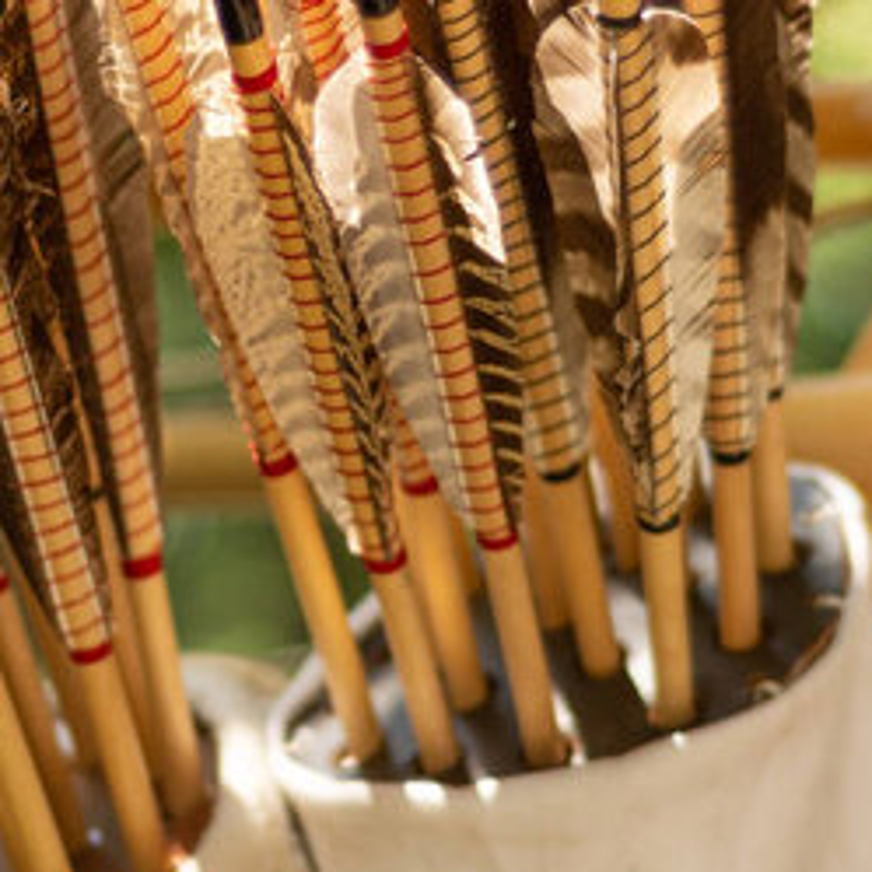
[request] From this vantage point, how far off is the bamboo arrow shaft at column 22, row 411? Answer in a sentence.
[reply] Its depth is about 759 millimeters.
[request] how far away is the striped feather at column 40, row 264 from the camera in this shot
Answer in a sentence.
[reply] That's 791 millimeters.
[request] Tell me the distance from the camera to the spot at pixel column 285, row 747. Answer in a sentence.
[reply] Its depth is about 847 millimeters.
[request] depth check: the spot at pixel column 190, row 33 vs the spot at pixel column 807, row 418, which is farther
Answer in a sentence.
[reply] That's the spot at pixel column 807, row 418.
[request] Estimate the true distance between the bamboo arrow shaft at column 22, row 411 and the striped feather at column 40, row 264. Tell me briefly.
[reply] About 49 millimeters, straight-line.
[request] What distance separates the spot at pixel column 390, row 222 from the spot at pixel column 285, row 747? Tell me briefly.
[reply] Estimated: 179 millimeters.
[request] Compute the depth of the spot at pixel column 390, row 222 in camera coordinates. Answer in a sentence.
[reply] Its depth is about 744 millimeters.
